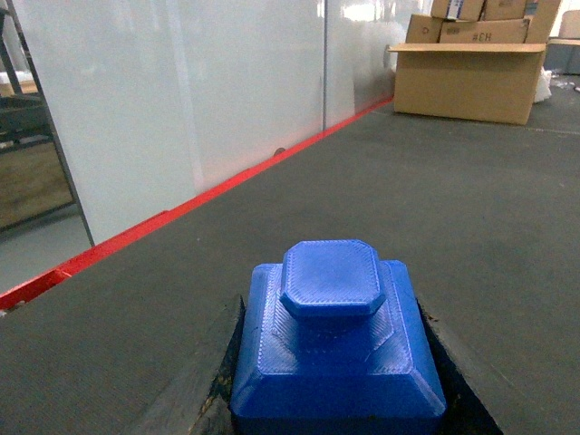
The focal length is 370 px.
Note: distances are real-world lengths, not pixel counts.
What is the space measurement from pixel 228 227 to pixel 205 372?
590 mm

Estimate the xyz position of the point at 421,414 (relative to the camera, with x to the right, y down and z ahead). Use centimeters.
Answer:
(2.5, 3.7, 7.1)

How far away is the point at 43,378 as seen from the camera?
383 mm

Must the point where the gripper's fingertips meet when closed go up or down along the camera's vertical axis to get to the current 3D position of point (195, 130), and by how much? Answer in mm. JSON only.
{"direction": "up", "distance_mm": 224}

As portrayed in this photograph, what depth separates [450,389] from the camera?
0.069 meters

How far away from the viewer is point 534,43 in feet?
3.646

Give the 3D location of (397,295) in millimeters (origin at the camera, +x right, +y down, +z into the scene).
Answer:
(24, 16, 85)

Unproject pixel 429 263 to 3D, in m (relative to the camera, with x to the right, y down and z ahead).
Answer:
(0.203, 0.055, 0.543)

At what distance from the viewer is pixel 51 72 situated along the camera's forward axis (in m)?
0.572

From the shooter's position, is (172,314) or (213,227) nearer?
(172,314)

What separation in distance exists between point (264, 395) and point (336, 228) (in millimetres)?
579

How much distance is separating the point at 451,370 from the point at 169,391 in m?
0.053

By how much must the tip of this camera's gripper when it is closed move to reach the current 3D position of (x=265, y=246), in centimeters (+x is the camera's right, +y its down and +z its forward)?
(-5.5, 0.9, 49.7)

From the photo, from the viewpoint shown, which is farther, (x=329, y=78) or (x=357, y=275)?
(x=329, y=78)

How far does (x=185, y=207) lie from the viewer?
737 mm

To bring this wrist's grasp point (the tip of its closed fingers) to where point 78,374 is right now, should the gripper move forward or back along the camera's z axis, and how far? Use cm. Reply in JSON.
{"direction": "forward", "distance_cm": 28.5}

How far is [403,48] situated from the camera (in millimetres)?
1218

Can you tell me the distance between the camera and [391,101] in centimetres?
162.4

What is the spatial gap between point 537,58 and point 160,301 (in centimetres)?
130.2

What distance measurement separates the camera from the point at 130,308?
47.2 cm

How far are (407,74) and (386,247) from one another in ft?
3.313

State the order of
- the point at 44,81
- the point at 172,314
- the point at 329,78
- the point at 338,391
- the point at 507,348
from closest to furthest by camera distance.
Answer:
the point at 338,391
the point at 507,348
the point at 172,314
the point at 44,81
the point at 329,78

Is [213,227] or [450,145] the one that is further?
[450,145]

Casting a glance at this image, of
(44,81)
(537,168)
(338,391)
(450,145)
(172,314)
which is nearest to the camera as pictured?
(338,391)

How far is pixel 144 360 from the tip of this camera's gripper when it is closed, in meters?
0.367

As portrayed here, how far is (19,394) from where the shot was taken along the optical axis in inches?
14.47

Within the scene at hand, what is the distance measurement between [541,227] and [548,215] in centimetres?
5.8
